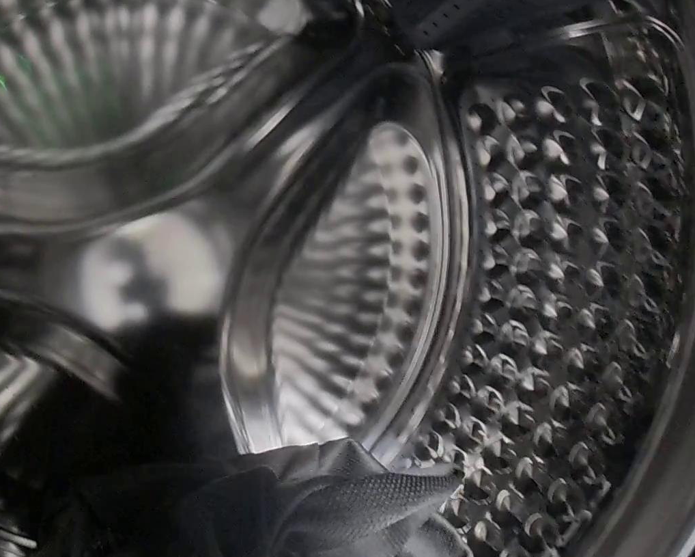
Q1. So how far away from us is pixel column 543, row 221 in this picture?
A1. 247 millimeters

Q2. Depth reading at pixel column 515, row 241?
A2. 272 millimeters

Q3. Now determine: pixel column 325, row 177 or pixel column 473, row 199, which is farther from the camera?
A3. Pixel column 473, row 199

Q4. Which object lies further away from the lens, pixel column 443, row 318 or pixel column 353, row 131?
A4. Pixel column 443, row 318

Q5. I need to know: is pixel column 486, row 313 over 400 millimeters from the camera? Return a boolean.
A5. False

Q6. Between pixel column 543, row 221 and pixel column 353, row 131, how far is it?
A6. 140 millimeters

